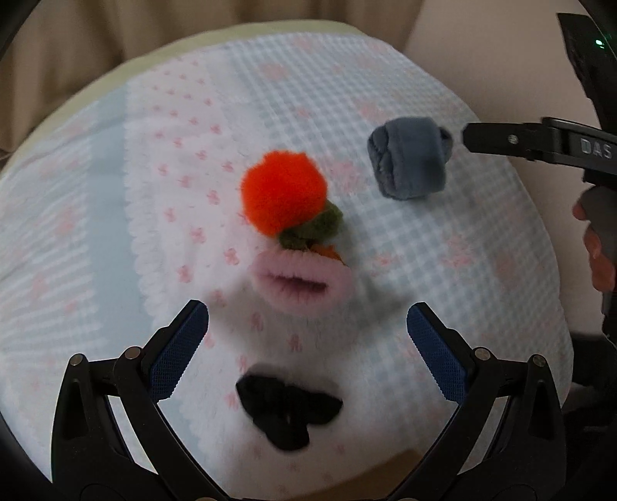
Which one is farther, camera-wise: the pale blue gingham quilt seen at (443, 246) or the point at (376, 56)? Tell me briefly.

The point at (376, 56) is the farther one.

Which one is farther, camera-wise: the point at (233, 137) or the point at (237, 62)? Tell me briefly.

The point at (237, 62) is the farther one.

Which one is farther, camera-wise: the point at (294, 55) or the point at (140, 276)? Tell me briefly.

The point at (294, 55) is the farther one.

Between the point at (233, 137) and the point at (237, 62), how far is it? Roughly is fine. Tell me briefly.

Looks like 22 cm.

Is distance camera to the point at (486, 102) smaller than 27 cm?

no

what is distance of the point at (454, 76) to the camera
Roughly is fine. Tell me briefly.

About 42 cm from the camera.

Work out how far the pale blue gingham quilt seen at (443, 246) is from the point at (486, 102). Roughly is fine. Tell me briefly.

I'd say 44 cm.

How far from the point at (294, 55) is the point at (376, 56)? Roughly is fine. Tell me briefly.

About 21 cm.

